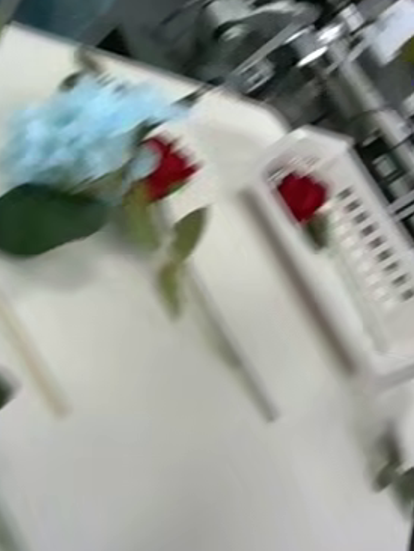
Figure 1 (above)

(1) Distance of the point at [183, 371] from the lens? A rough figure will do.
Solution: The distance between the lens and the point at [183, 371] is 21 inches.
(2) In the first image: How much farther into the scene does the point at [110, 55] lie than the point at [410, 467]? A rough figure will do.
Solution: Behind the point at [410, 467], at a greater camera distance, sits the point at [110, 55], by 63 inches.
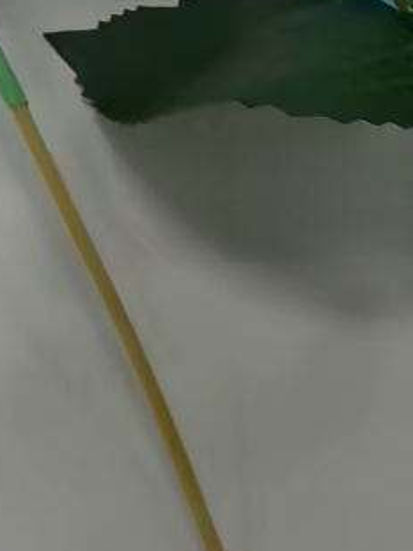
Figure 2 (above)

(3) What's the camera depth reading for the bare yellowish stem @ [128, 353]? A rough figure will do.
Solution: In this image, the depth of the bare yellowish stem @ [128, 353] is roughly 6 inches.
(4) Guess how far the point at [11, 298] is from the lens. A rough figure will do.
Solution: From the lens, the point at [11, 298] is about 6 inches away.
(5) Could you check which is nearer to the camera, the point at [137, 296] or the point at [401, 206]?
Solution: Of the point at [137, 296] and the point at [401, 206], the shallower in depth is the point at [137, 296].
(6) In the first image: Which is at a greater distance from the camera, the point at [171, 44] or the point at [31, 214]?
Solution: Seen from the camera, of the point at [171, 44] and the point at [31, 214] the further one is the point at [171, 44].
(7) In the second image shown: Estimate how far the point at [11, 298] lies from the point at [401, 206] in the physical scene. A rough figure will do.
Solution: The point at [401, 206] and the point at [11, 298] sit about 4 inches from each other.
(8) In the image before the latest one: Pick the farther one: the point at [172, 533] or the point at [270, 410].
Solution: Between the point at [270, 410] and the point at [172, 533], the one that lies farther from the camera is the point at [270, 410].
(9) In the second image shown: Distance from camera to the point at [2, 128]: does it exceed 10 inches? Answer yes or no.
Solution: no
